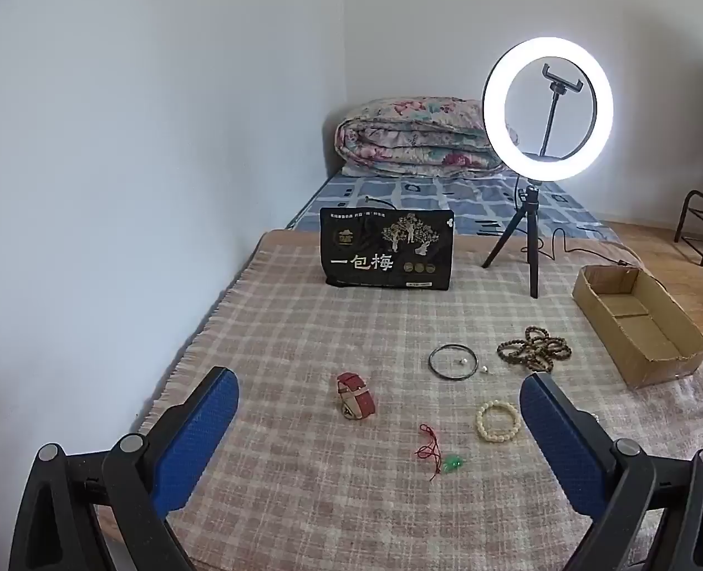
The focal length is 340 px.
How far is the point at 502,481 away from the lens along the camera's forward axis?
0.988 ft

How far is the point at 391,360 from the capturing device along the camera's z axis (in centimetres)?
47.6

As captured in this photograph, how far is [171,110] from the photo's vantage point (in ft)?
1.402

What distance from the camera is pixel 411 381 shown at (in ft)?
1.444

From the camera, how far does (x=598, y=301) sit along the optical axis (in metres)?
0.446

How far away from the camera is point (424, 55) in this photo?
1434 mm

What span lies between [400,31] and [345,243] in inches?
57.29

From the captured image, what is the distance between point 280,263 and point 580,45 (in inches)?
75.51

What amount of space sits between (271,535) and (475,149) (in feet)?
4.584

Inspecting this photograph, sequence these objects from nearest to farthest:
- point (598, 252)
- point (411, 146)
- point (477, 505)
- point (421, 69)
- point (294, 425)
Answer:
1. point (477, 505)
2. point (294, 425)
3. point (598, 252)
4. point (411, 146)
5. point (421, 69)

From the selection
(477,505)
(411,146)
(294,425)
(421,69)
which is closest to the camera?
(477,505)

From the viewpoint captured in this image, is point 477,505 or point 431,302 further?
point 431,302

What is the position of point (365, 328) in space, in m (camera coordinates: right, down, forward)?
(0.022, 0.068, 0.540)

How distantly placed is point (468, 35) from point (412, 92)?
0.450 metres

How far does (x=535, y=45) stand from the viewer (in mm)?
365

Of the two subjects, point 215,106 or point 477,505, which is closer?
point 477,505

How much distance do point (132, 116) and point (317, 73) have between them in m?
0.969

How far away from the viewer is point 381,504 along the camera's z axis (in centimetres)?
30.2

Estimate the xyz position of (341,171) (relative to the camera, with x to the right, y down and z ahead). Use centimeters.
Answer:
(-4.6, -49.2, 142.5)

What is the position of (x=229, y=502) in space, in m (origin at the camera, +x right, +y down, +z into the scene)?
(-0.138, 0.237, 0.303)

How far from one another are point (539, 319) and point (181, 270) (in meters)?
0.608

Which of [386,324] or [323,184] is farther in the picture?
[323,184]

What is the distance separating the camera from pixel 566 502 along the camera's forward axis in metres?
0.257
